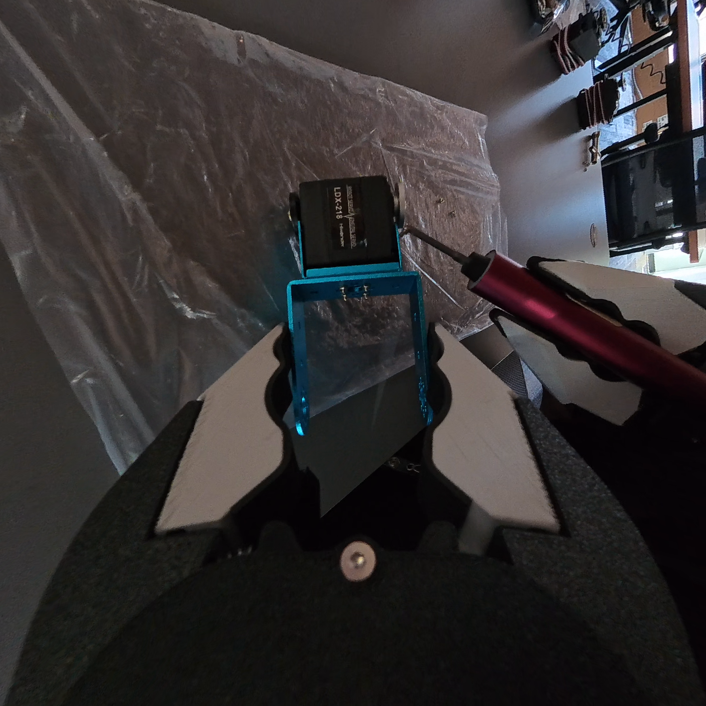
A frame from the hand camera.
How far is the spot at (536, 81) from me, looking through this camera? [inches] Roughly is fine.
13 inches
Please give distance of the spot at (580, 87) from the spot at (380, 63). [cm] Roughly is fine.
42 centimetres
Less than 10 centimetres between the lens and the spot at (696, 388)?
no
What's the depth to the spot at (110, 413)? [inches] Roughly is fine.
4 inches
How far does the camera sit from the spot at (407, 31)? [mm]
211 millimetres
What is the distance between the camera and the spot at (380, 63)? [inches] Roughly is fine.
8 inches
